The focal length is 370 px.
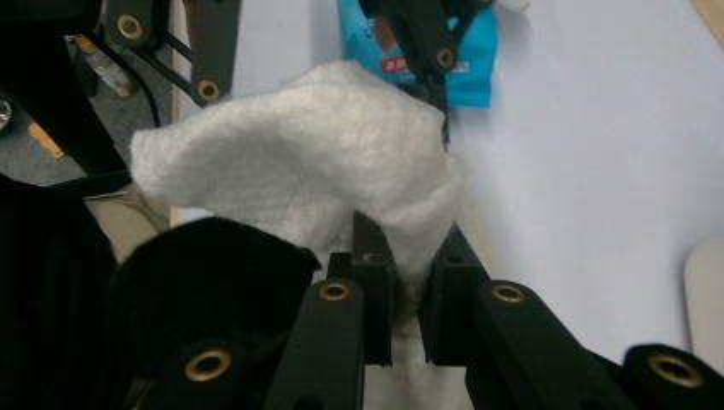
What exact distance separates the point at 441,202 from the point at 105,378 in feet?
1.188

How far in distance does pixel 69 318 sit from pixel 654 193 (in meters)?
0.477

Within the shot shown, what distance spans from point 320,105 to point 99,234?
38.1cm

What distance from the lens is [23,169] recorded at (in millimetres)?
1039

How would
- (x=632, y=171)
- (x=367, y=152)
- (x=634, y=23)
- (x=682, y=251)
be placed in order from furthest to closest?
(x=634, y=23) → (x=632, y=171) → (x=682, y=251) → (x=367, y=152)

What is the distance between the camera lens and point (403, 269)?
82 millimetres

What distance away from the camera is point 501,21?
359mm

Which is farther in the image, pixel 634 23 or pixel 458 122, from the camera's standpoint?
pixel 634 23

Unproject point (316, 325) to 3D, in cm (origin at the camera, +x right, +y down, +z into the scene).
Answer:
(-0.7, 2.0, 6.1)

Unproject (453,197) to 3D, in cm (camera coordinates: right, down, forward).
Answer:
(1.9, -0.2, 7.6)

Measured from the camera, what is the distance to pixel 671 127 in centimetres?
31.5

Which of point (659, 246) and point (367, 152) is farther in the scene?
point (659, 246)

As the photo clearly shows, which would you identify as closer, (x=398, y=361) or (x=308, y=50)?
(x=398, y=361)

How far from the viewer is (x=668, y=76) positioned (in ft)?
1.106

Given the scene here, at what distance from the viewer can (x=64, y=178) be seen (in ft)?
3.380

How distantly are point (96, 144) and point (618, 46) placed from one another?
62.2cm

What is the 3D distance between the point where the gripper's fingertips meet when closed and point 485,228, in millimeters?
186

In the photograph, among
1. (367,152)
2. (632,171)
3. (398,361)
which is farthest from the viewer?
(632,171)

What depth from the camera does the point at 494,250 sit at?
10.68 inches

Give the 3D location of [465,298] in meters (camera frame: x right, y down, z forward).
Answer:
(0.021, 0.019, 0.075)

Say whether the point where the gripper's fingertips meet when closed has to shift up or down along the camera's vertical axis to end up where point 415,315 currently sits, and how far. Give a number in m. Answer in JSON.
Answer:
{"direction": "down", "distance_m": 0.021}

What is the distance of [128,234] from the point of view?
0.362 meters

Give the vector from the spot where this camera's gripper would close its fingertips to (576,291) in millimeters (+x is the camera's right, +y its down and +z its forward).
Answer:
(143, 54, 148)

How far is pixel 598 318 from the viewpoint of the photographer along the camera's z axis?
25.3 cm

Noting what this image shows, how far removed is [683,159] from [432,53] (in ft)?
1.006

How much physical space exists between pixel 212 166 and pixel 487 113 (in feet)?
0.949

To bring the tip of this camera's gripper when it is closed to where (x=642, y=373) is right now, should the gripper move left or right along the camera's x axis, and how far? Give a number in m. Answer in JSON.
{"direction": "right", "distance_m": 0.031}
